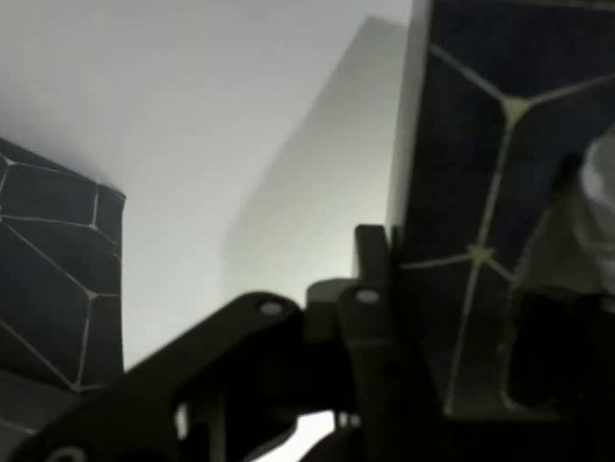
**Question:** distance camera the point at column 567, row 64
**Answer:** approximately 0.117 m

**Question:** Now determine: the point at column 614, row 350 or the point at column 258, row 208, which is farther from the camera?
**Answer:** the point at column 258, row 208

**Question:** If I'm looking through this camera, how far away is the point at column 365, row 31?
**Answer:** approximately 0.281 m

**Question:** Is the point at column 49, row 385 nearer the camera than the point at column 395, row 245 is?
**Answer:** no

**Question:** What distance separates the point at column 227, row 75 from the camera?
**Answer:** approximately 0.277 m

